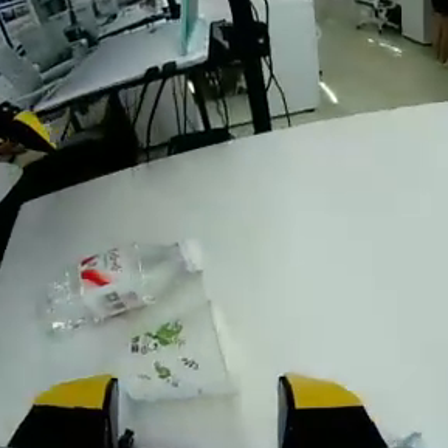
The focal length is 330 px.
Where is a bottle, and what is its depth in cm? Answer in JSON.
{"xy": [123, 279], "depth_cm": 27.9}
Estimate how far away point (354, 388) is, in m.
0.211
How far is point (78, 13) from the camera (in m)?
3.660
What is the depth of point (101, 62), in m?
0.512
